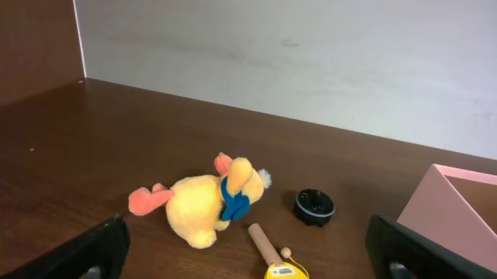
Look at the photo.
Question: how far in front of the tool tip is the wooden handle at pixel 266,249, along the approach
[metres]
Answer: ~0.124 metres.

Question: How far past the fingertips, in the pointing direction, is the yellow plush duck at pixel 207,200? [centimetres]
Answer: ~14.0 centimetres.

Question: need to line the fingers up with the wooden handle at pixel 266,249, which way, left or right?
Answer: Right.

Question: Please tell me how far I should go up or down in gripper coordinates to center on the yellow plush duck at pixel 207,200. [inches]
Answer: Down by 4.0 inches.

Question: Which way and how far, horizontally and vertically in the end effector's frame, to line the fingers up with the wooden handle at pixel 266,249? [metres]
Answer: Right by 0.019 metres; down by 0.157 metres.

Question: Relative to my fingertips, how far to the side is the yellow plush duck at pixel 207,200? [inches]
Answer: Left by 1.7 inches.

